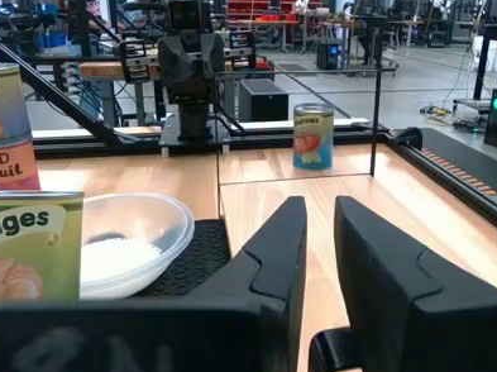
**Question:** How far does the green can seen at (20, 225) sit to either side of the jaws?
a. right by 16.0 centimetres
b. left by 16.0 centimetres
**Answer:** b. left by 16.0 centimetres

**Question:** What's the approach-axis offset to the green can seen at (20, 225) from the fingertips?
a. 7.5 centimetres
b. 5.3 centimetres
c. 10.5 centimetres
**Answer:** c. 10.5 centimetres

